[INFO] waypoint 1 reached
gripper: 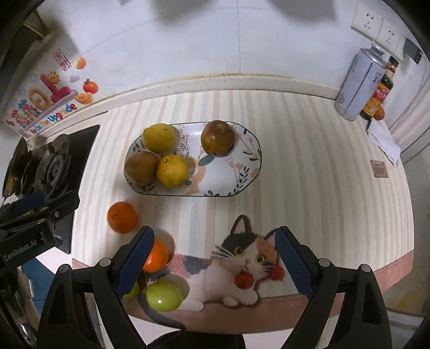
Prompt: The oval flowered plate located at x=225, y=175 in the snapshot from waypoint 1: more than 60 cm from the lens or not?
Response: No.

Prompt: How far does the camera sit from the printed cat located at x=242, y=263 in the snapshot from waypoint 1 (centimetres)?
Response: 25.3 cm.

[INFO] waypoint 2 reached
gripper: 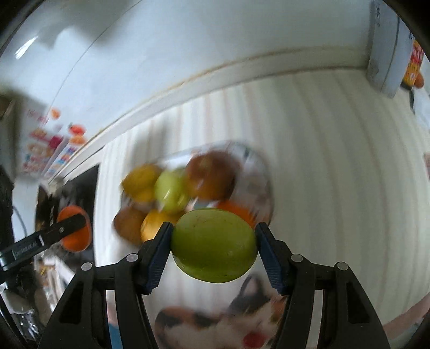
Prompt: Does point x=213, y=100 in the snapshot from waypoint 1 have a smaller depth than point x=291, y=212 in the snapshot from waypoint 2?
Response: No.

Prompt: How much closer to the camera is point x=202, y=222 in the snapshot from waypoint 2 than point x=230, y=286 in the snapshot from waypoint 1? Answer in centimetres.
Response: 14.2 cm.

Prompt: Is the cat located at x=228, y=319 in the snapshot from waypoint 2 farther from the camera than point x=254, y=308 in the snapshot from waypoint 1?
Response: No.

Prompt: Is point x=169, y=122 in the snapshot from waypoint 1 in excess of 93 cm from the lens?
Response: No.

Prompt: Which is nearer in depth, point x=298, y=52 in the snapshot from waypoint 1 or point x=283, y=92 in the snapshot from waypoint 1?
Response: Point x=298, y=52 in the snapshot from waypoint 1.

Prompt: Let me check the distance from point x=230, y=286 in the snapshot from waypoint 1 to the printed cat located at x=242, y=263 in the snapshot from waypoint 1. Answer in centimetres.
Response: 4.5 cm.

